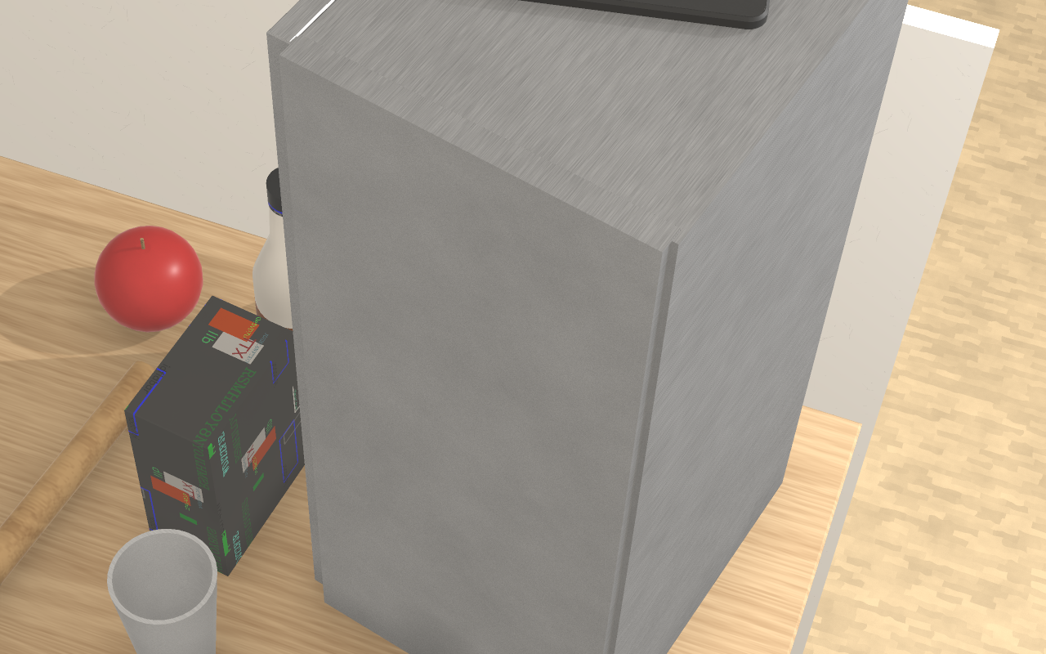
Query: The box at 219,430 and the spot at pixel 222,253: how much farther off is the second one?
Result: About 0.9 feet
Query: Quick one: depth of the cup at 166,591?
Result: About 4.4 feet
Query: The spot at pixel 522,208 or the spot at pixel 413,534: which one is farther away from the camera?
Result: The spot at pixel 413,534
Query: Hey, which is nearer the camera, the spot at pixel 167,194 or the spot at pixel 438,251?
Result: The spot at pixel 438,251
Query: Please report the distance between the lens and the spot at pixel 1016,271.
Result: About 8.7 feet
